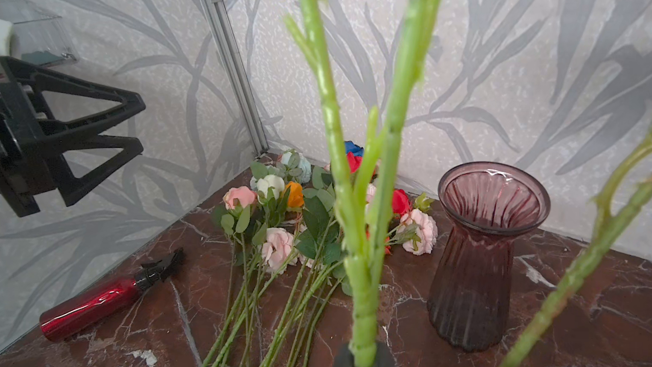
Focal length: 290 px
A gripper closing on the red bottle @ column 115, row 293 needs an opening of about 0.048 m.
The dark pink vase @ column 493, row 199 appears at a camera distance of 0.311 m.
